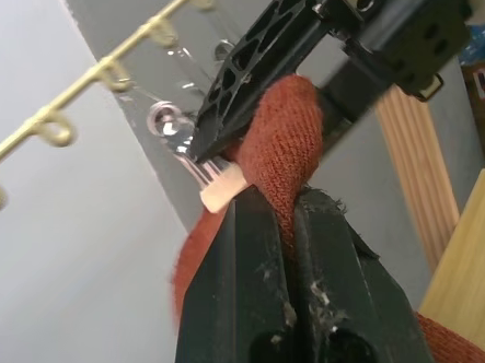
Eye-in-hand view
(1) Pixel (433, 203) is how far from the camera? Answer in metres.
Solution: 0.423
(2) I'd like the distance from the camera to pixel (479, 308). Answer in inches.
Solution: 12.3
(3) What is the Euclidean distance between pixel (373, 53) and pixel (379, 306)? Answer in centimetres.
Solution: 8.8
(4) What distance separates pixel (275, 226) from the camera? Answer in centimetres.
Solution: 7.5
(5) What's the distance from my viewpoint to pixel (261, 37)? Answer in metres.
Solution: 0.134
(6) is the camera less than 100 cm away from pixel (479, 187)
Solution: Yep.
